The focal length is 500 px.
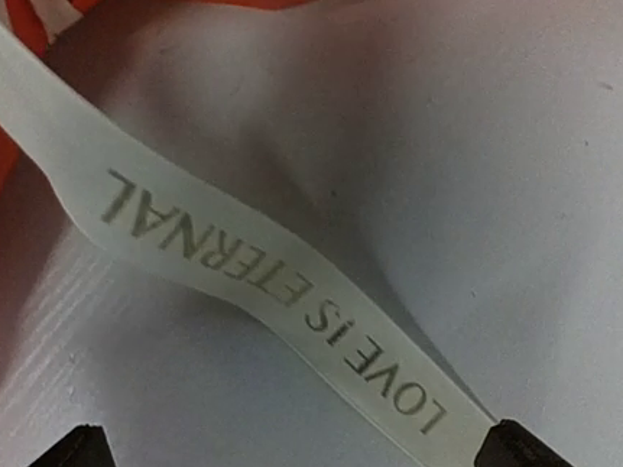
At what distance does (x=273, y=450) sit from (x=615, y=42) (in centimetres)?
17.3

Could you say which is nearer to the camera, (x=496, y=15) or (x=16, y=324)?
(x=16, y=324)

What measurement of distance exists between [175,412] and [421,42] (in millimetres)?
123

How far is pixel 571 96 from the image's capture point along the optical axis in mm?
141

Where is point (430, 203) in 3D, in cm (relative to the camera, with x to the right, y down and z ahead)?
(3.2, -0.8, 13.3)

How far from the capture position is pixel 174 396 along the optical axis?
0.121 meters

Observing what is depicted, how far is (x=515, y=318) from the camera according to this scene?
135mm

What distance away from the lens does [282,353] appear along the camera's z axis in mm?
125

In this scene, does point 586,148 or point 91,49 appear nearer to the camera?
point 91,49

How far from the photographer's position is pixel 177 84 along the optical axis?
0.124 meters

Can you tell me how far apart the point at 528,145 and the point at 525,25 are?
1.59 inches

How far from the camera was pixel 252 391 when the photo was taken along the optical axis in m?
0.124

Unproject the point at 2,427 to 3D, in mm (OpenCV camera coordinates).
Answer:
(-85, 55, 114)

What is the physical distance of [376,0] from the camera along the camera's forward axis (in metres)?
0.133

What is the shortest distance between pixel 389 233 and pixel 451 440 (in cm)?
6.3

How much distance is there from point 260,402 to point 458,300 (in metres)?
0.060

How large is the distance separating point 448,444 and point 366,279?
0.055m

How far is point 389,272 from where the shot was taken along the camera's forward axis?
13.0cm

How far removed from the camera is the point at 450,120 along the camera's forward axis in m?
0.135

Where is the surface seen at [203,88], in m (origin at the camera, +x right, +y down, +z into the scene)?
(-0.029, -0.038, 0.125)
